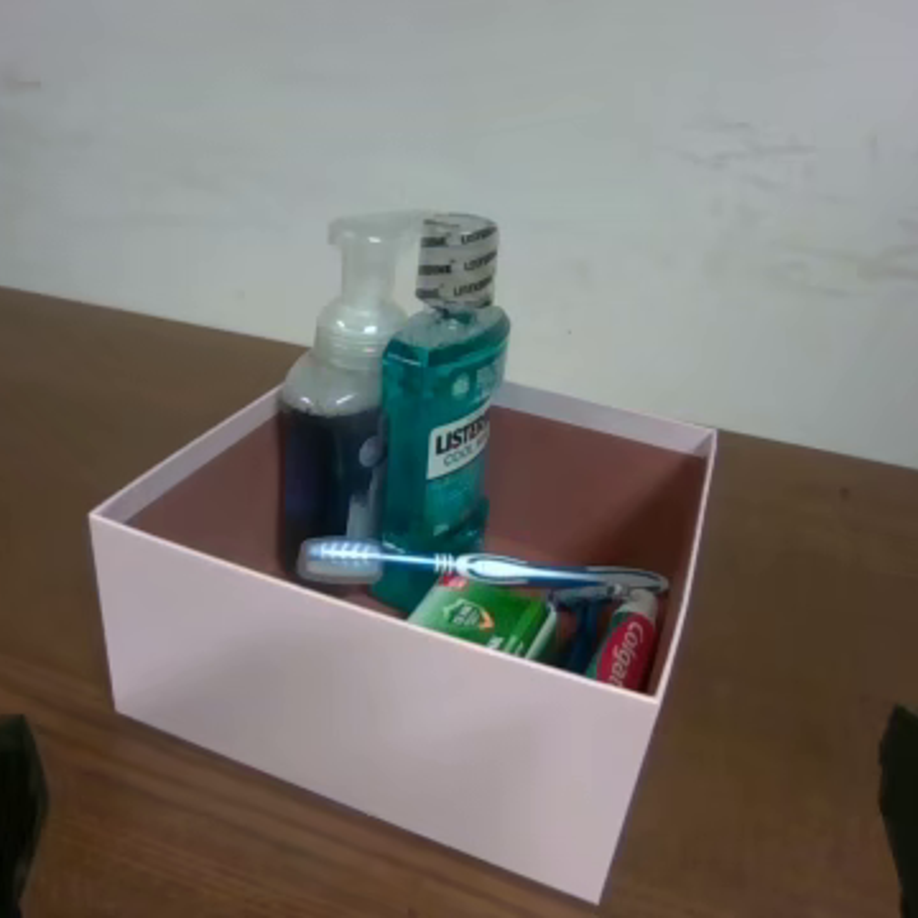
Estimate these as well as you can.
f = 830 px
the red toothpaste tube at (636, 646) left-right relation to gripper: Right
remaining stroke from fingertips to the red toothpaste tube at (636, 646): 217 mm
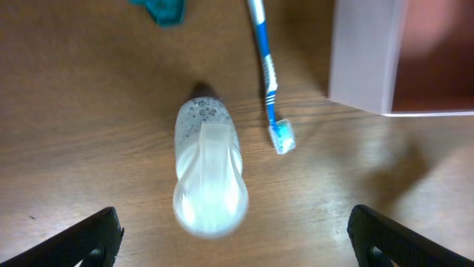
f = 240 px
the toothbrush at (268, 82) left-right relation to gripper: Right
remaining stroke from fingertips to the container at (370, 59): 134 mm
